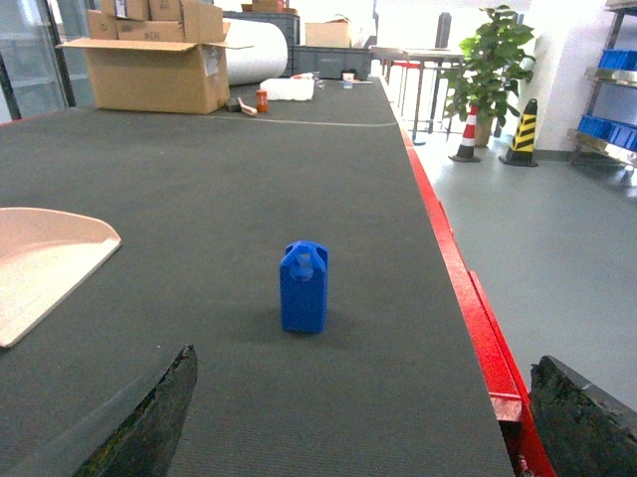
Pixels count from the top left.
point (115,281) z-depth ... 51cm
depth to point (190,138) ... 120cm
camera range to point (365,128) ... 141cm
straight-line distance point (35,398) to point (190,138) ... 99cm
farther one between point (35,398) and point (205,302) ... point (205,302)
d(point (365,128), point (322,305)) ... 111cm
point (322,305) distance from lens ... 42cm
